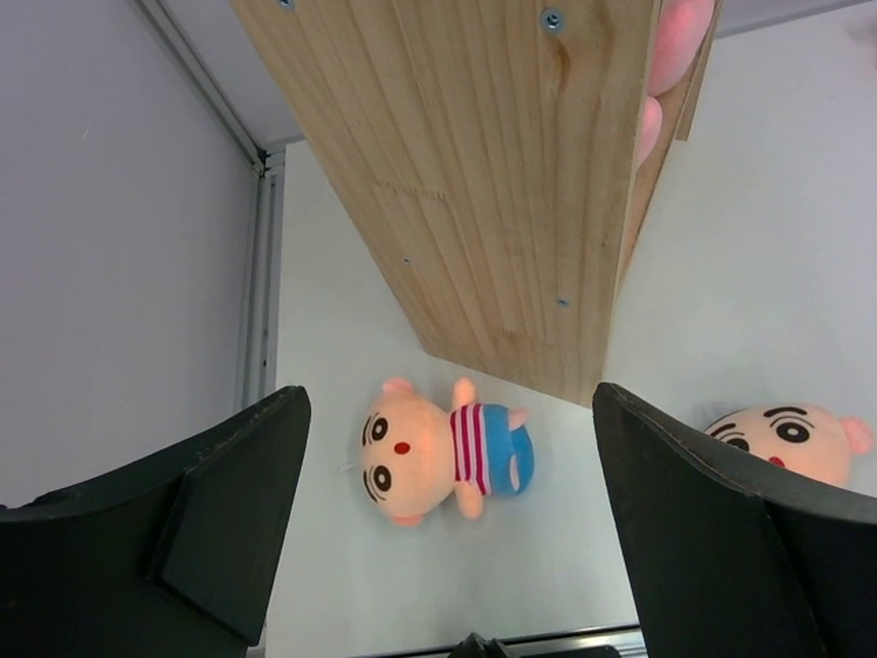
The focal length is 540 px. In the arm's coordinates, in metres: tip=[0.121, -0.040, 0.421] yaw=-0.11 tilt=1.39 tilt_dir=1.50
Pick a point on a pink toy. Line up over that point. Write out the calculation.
Pink toy: at (802, 439)
Spot straight below the gripper: (541, 561)
Offset right in the image ≈ 0.214 m
Offset up in the image ≈ 0.073 m
Image right, in the arm's axes = (cos(yaw), sin(yaw)) = (cos(-0.11), sin(-0.11)) = (0.994, -0.110)
Image up, in the arm's axes = (-sin(yaw), cos(yaw)) = (0.110, 0.994)
Move = offset right × image right + offset up × image up = 0.214 × (0.994, -0.110) + 0.073 × (0.110, 0.994) = (0.221, 0.049) m
Target = tip + move = (0.121, -0.040) + (0.221, 0.049) = (0.342, 0.009) m
Length of the move = √(0.221² + 0.049²) = 0.226 m
Lined up to begin with (within 0.02 m)? 0.226 ≥ 0.02, so no
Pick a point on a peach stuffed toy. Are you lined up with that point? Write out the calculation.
Peach stuffed toy: at (428, 453)
Spot straight below the gripper: (541, 561)
Offset right in the image ≈ -0.089 m
Offset up in the image ≈ 0.083 m
Image right, in the arm's axes = (cos(yaw), sin(yaw)) = (cos(-0.11), sin(-0.11)) = (0.994, -0.110)
Image up, in the arm's axes = (-sin(yaw), cos(yaw)) = (0.110, 0.994)
Move = offset right × image right + offset up × image up = -0.089 × (0.994, -0.110) + 0.083 × (0.110, 0.994) = (-0.079, 0.092) m
Target = tip + move = (0.121, -0.040) + (-0.079, 0.092) = (0.042, 0.052) m
Length of the move = √((-0.079)² + 0.092²) = 0.121 m
Lined up (within 0.02 m)? 0.121 ≥ 0.02, so no
